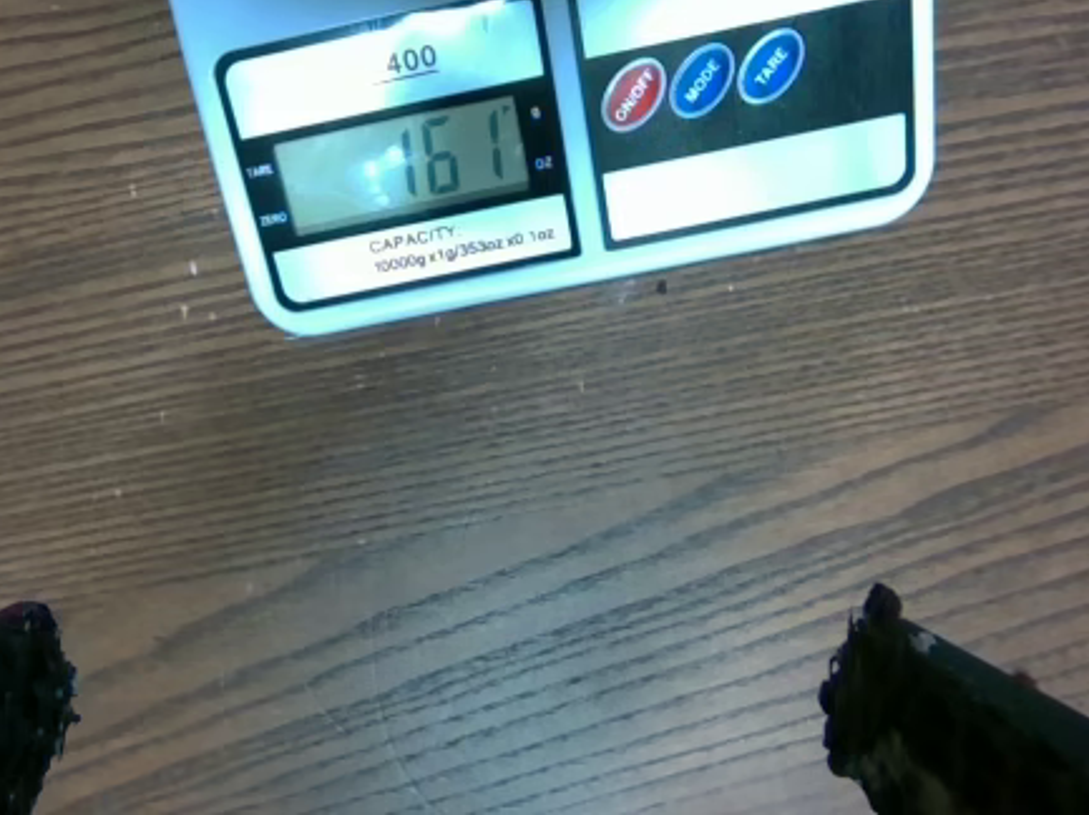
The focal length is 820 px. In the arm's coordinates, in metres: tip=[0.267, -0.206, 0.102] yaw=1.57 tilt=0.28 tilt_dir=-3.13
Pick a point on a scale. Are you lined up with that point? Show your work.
Scale: at (743, 197)
Where the gripper would land: (467, 421)
Gap right in the image ≈ 0.059 m
Gap up in the image ≈ 0.056 m
Image right, in the arm's axes = (cos(yaw), sin(yaw)) = (cos(1.57), sin(1.57)) = (0.001, 1.000)
Image up, in the arm's axes = (-sin(yaw), cos(yaw)) = (-1.000, 0.001)
Move = gap right · image right + gap up · image up = 0.059 · (0.001, 1.000) + 0.056 · (-1.000, 0.001) = (-0.056, 0.059) m
New position = tip + move = (0.267, -0.206) + (-0.056, 0.059) = (0.211, -0.147) m
Distance to move = √((-0.056)² + 0.059²) = 0.081 m
Lined up (within 0.02 m)? 0.081 ≥ 0.02, so no
